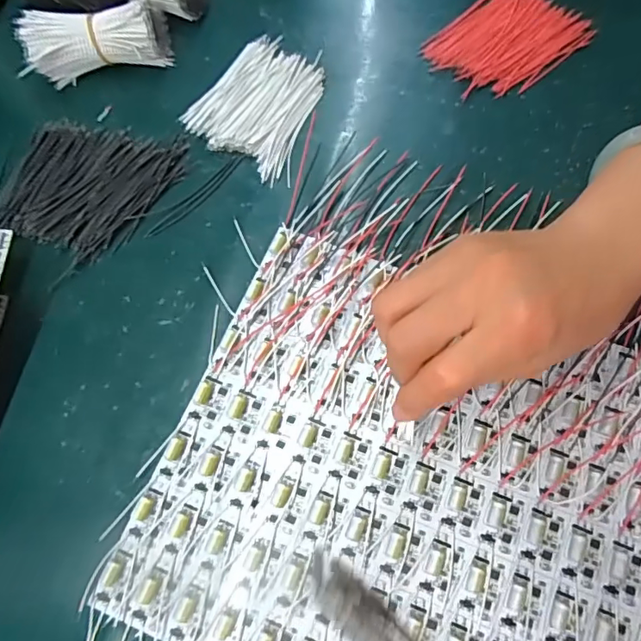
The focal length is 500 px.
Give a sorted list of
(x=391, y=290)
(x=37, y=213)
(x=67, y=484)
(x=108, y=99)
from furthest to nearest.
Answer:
(x=108, y=99) → (x=37, y=213) → (x=67, y=484) → (x=391, y=290)

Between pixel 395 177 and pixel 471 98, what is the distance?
0.08m

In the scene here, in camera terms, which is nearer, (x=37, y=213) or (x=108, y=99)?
(x=37, y=213)

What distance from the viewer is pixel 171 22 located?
399mm

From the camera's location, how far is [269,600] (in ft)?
0.86

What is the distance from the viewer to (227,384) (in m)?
0.30

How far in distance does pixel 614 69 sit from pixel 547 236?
0.22 m

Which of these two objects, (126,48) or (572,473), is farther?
(126,48)

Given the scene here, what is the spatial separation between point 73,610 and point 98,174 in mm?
265

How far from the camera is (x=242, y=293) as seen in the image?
324 millimetres

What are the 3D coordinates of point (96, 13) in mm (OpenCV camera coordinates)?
(-149, -206, 370)

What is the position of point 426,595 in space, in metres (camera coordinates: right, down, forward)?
(0.056, 0.146, 0.253)

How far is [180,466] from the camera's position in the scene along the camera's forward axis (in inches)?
11.41

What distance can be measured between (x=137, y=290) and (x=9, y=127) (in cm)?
20.3

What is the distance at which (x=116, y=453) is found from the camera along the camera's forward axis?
297 mm

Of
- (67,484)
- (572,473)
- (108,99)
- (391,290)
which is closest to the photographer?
(391,290)

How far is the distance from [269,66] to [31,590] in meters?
0.36

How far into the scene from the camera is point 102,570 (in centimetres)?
27.2

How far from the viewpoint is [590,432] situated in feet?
0.89

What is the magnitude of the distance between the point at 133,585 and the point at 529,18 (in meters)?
0.45

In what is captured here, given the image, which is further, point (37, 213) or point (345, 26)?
point (345, 26)

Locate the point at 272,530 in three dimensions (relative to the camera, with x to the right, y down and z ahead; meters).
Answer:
(-0.025, 0.116, 0.272)

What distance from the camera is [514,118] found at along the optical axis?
0.35 meters
